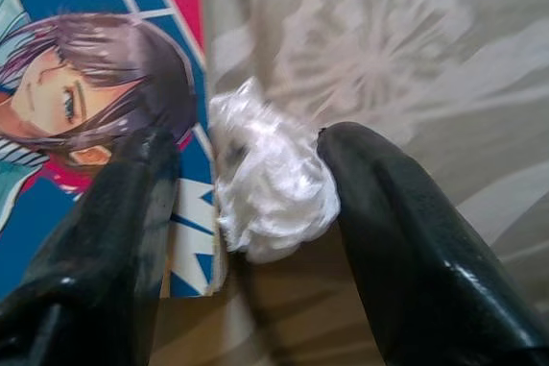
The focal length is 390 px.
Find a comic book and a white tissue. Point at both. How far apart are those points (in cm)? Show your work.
Comic book: pixel (73, 36), depth: about 10.8 cm
White tissue: pixel (275, 190), depth: about 8.9 cm
Gap in the image plane: about 6.8 cm
Depth gap = 10.8 - 8.9 = 1.9 cm
Total distance = sqrt(gap in the image plane^2 + depth gap^2) = sqrt(6.8^2 + 1.9^2) = 7.1 cm
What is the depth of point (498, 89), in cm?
11.0
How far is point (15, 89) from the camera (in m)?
0.106
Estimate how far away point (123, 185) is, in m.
0.074
